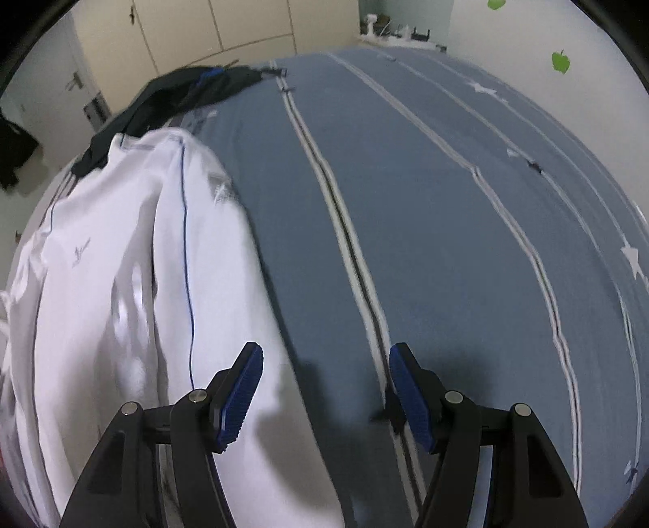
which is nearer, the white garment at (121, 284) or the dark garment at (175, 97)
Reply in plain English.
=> The white garment, by the look of it.
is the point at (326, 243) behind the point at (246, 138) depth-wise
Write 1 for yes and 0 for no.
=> 0
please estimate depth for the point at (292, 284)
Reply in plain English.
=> It's about 19 centimetres away.
